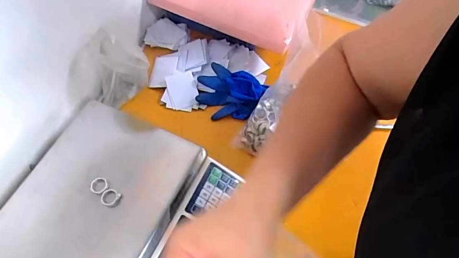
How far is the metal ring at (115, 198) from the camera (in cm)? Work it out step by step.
Opposite edges: (100, 197), (122, 197)
Physical size ≈ 3.0 cm
Apparent size = 122 − 100 = 22 px
Focal length ≈ 320 px
Depth = focal length × physical size ÷ apparent size = 320 × 3.0 ÷ 22 = 43.6 cm
